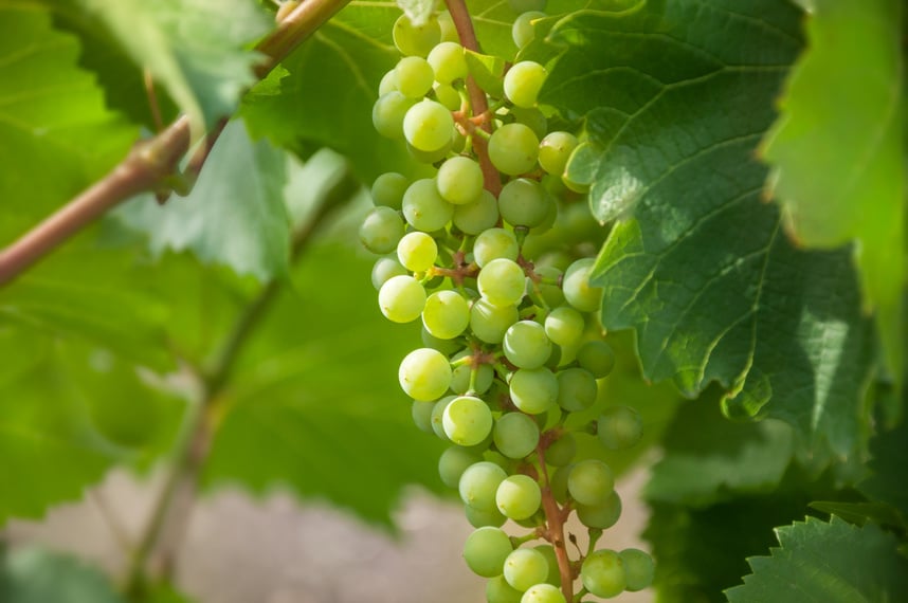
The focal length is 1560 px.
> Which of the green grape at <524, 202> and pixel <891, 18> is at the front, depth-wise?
Pixel <891, 18>
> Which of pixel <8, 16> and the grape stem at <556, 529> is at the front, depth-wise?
The grape stem at <556, 529>
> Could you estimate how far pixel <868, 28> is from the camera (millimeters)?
285mm
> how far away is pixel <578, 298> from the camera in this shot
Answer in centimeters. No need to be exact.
35cm
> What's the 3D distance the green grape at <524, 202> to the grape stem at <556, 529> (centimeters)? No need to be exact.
7cm
